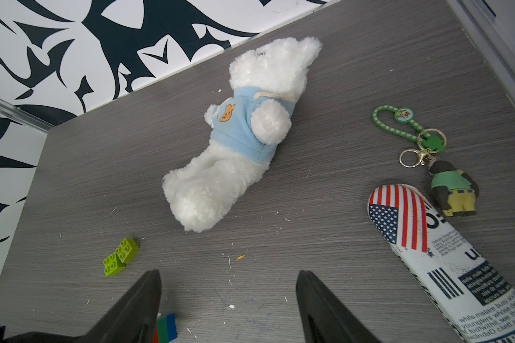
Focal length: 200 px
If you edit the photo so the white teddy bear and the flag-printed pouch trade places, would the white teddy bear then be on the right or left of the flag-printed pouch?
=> right
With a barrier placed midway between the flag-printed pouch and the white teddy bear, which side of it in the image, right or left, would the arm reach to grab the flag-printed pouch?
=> right
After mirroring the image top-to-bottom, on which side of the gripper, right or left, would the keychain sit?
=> right
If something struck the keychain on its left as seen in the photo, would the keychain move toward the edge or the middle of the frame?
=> the edge
